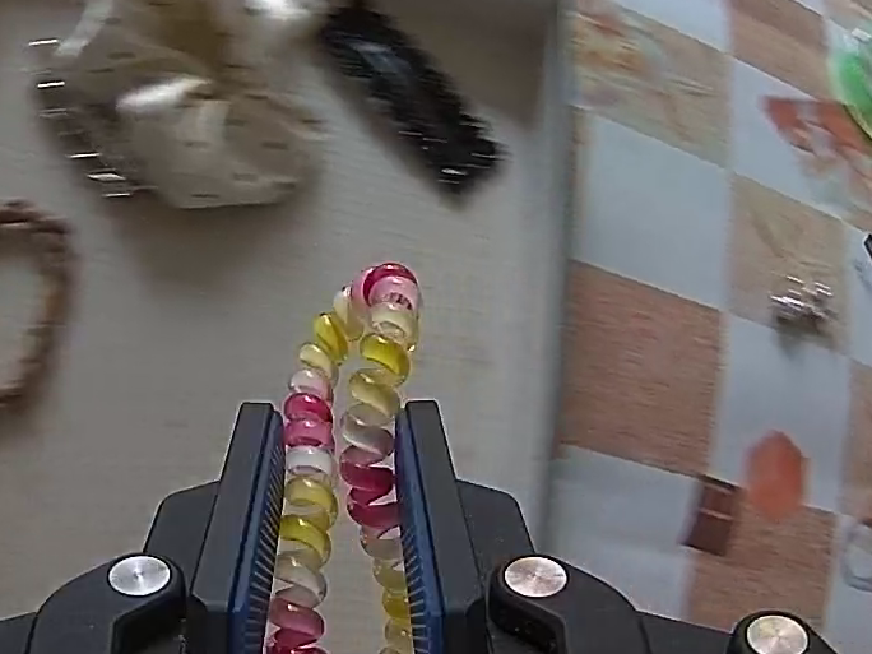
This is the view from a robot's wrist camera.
[request] Suppose you stand behind the camera facing the same way. Which shoulder, right or left, is the white dotted scrunchie closer to?
[reply] left
[request] After spinning the image half a turn, is the white dotted scrunchie on the left-hand side?
[reply] no
